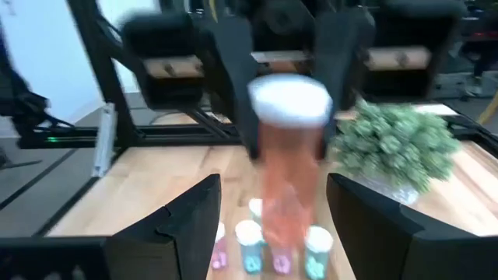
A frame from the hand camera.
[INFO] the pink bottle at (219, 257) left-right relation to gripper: left
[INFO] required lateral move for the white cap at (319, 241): right
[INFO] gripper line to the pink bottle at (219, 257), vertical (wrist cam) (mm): down 180
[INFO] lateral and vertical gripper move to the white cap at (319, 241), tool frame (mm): right 55; down 129
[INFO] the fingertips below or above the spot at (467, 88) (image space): below
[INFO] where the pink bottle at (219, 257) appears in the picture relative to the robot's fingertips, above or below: below
